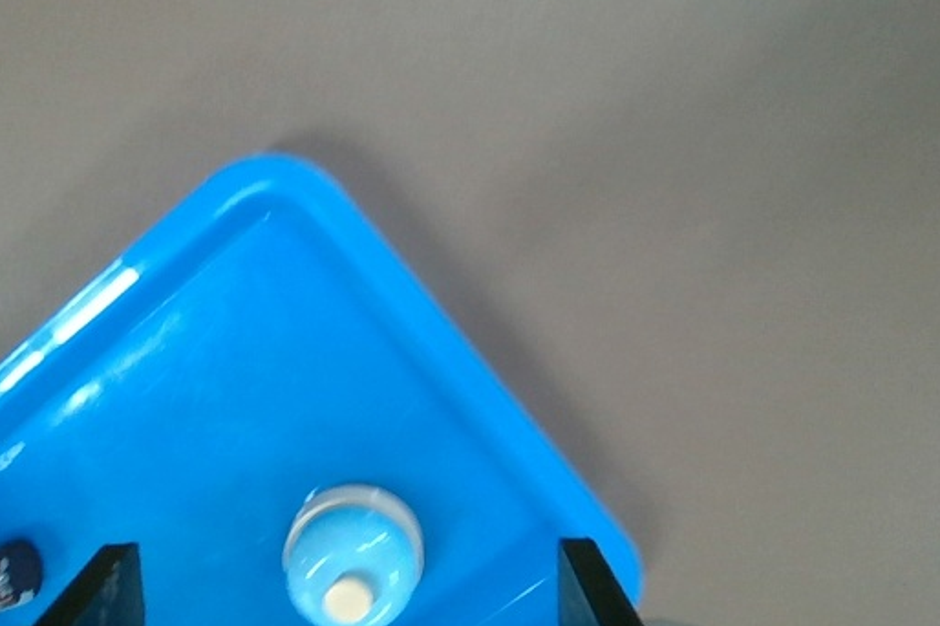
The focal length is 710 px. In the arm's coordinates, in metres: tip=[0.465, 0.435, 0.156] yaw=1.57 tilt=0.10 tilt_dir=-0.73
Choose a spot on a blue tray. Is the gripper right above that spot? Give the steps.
Blue tray: pixel (255, 361)
Where the gripper would land: (392, 361)
Offset right in the image: about -0.062 m
Offset up in the image: about 0.000 m
Image right, in the arm's axes = (cos(yaw), sin(yaw)) = (cos(1.57), sin(1.57)) = (0.001, 1.000)
Image up, in the arm's axes = (-sin(yaw), cos(yaw)) = (-1.000, 0.001)
Move = offset right * image right + offset up * image up = -0.062 * (0.001, 1.000) + 0.000 * (-1.000, 0.001) = (0.000, -0.062) m
Target = tip + move = (0.465, 0.435) + (0.000, -0.062) = (0.465, 0.373) m
Distance to move = sqrt(0.000^2 + (-0.062)^2) = 0.062 m
Lined up (within 0.02 m)? 0.062 >= 0.02, so no
